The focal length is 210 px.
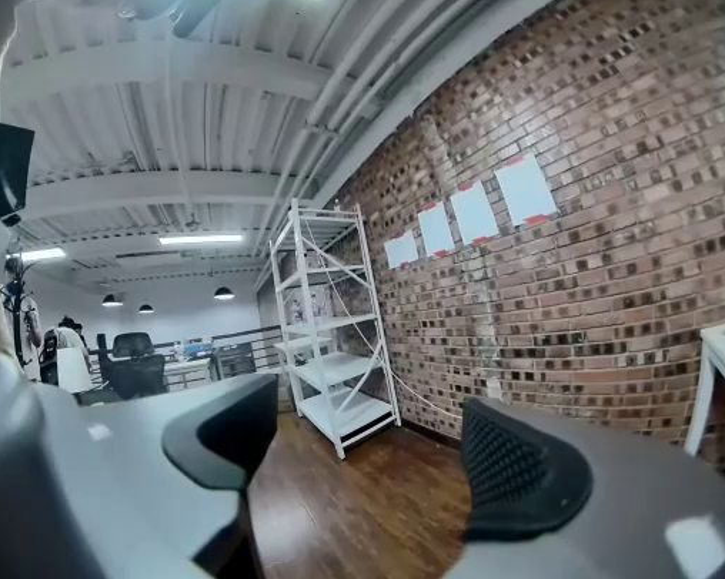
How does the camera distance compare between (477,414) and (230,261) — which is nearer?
(477,414)

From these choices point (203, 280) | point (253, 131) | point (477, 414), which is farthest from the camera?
point (203, 280)

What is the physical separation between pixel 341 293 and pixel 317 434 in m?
1.434

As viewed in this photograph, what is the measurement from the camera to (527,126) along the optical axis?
0.699m

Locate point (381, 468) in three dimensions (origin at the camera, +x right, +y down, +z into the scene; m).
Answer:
(0.129, 1.220, 1.246)

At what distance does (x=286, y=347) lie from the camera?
227.0 cm

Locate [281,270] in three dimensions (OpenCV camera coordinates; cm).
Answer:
(-179.7, -41.8, 462.7)

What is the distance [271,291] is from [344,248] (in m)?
3.300

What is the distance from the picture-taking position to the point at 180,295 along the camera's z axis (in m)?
4.323

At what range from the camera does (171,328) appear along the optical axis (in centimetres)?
413.3

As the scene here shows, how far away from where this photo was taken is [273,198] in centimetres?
243.0

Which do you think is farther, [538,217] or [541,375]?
[541,375]

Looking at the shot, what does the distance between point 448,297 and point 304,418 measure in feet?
6.463

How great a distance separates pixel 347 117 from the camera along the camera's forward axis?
1.420 meters

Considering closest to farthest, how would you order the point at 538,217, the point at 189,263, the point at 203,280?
the point at 538,217, the point at 189,263, the point at 203,280

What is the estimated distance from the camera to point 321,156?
1.938 m

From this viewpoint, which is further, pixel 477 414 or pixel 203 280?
pixel 203 280

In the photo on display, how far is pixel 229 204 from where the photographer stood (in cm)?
293.7

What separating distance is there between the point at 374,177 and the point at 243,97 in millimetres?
1374

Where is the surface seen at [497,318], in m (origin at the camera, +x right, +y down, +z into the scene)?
(0.693, 0.158, 1.008)

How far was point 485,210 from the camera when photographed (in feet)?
3.197

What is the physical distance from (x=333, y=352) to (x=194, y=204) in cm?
298.2

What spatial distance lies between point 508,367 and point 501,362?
4.4 centimetres
